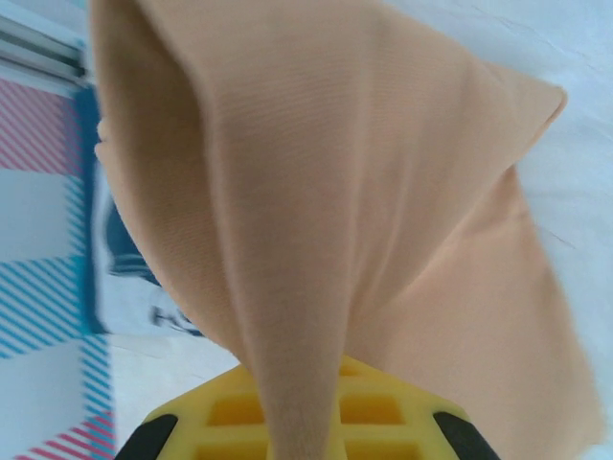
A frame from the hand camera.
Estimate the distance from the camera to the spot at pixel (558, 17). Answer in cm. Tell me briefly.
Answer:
Looks like 19.1 cm.
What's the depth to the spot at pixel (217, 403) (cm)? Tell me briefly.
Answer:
Estimated at 6.9 cm.
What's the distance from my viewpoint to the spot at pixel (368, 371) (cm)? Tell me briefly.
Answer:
Maybe 7.9 cm.
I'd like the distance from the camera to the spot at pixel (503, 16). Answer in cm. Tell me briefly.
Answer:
Roughly 20.2 cm.
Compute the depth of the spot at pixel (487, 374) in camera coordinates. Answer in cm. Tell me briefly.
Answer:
Estimated at 19.3 cm.
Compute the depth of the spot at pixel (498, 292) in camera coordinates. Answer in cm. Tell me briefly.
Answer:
Somewhere near 19.7 cm.
